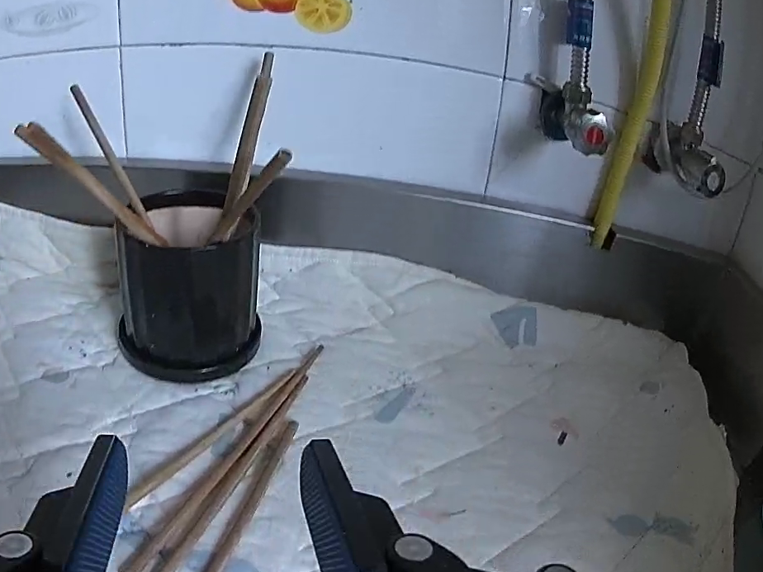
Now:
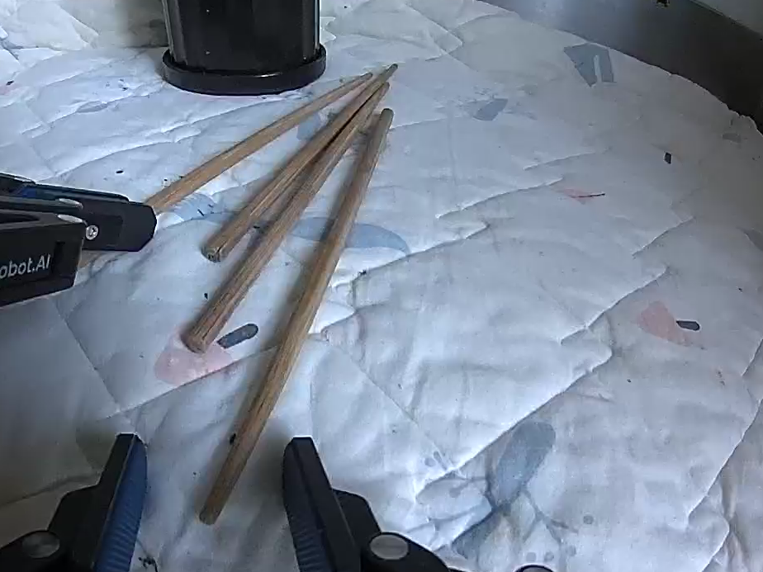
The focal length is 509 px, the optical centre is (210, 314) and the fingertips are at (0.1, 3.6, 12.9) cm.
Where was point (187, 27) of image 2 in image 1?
[136, 316]
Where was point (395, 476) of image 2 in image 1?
out of view
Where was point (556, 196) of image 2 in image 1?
[415, 518]
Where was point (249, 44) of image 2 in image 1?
[188, 342]
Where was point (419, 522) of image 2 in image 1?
out of view
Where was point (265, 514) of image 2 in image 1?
out of view
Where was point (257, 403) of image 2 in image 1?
out of view
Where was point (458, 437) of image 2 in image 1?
out of view
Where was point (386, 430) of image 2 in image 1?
out of view
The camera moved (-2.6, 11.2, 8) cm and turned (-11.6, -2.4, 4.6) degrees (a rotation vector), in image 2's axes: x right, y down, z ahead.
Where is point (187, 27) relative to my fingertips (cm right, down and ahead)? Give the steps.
In image 1: (136, 316)
Lens distortion: too large to triangulate
Depth by eye ≈ 28.2 cm
Right of the camera ≈ -1.5 cm
Down from the camera ≈ -18.0 cm
From the fingertips = (right, down, depth) − fingertips = (-1.5, -18.0, 28.2) − (0.1, 3.6, 12.9) = (-1.6, -21.6, 15.3) cm
Between the fingers? no
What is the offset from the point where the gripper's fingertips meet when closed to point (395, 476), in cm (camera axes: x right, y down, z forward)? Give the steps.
In image 1: out of view, so can't triangulate
Depth by eye ≈ 11.9 cm
Right of the camera ≈ 4.7 cm
Down from the camera ≈ 4.1 cm
From the fingertips = (right, down, depth) − fingertips = (4.7, 4.1, 11.9) − (0.1, 3.6, 12.9) = (4.6, 0.5, -1.0) cm
Between the fingers? maybe
